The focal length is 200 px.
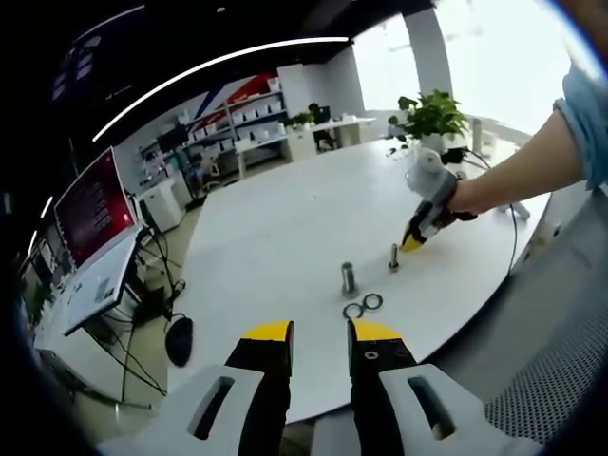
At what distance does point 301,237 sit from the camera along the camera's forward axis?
0.517m

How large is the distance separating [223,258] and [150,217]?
3.418m

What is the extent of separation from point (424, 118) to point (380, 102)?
3.051 meters

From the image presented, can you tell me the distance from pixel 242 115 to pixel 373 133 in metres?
3.368

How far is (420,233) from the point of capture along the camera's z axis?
13.24 inches

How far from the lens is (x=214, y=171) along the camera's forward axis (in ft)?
13.406

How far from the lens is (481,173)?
0.629 m

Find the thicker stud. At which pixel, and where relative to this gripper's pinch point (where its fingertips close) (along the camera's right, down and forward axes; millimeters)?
[349,276], offset (54, 23, 192)

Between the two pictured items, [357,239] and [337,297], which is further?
[357,239]

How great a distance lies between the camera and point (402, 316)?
279 millimetres

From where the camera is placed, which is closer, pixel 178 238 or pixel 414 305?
pixel 414 305

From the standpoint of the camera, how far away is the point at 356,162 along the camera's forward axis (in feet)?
3.049

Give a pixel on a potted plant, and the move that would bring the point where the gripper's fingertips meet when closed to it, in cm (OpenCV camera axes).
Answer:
(429, 116), offset (52.5, -58.2, 59.2)

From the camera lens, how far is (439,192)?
0.269m

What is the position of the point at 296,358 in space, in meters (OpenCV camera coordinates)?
(-0.031, 0.192, 0.259)

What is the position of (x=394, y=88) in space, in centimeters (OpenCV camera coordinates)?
(129.8, -238.3, 257.3)

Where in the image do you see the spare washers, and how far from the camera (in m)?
[362,305], 0.316 m

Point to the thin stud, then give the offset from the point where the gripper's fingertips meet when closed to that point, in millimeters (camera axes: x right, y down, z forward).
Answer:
(393, 256), offset (140, -4, 218)

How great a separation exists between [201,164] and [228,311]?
4726mm

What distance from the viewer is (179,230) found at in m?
2.813

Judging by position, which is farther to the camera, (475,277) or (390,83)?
(390,83)
